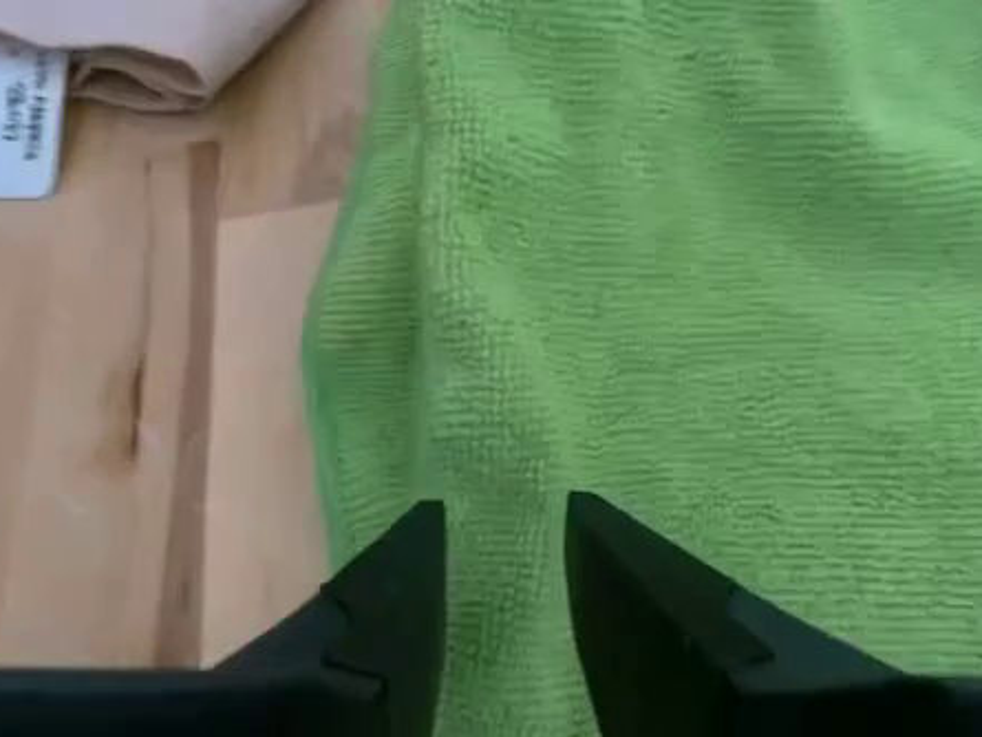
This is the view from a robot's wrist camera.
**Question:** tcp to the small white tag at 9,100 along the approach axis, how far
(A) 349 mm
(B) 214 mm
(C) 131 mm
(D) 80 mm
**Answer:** C

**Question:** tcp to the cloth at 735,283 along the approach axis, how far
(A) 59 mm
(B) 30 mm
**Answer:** A

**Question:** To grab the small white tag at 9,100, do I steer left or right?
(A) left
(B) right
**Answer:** A

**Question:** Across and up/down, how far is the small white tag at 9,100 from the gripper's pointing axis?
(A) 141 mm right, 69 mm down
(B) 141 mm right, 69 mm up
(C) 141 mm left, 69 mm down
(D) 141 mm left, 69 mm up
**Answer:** D

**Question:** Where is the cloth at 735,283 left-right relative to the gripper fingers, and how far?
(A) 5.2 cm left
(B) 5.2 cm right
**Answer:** B

